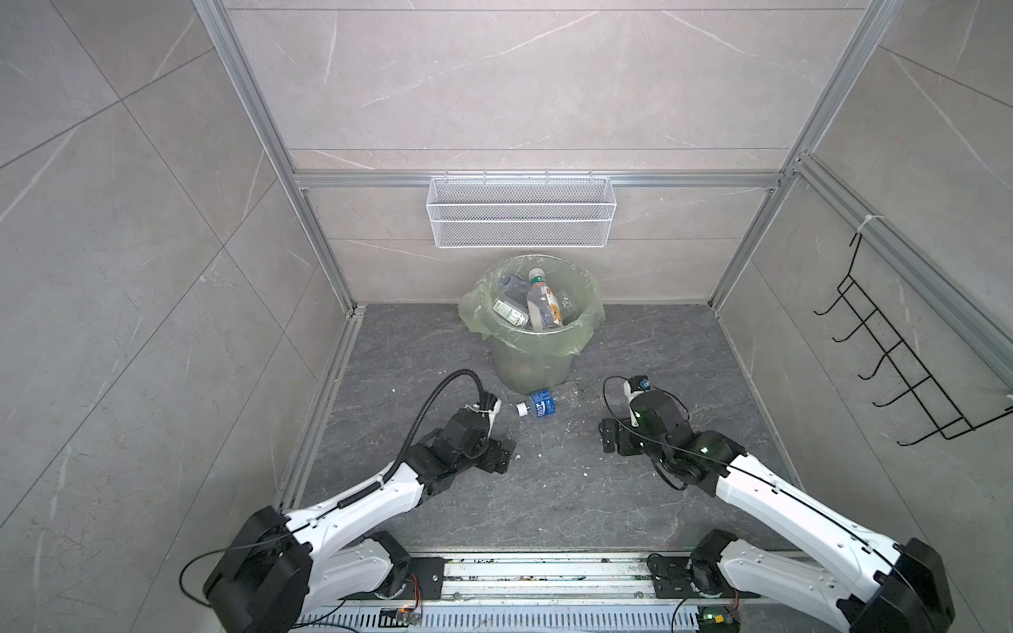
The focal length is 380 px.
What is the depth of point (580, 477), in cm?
88.6
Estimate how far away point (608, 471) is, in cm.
89.2
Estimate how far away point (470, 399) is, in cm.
101.6
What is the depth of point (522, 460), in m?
0.908
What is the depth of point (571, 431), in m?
0.954
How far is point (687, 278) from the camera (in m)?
1.203
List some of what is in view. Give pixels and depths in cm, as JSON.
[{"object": "Pocari bottle near bin", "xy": [543, 403], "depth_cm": 93.8}]
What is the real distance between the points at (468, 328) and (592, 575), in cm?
57.6
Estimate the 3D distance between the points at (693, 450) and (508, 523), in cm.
44.1
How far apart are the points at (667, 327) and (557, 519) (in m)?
0.663
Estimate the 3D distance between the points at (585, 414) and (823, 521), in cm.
56.3
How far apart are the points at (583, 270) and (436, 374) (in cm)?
48.6
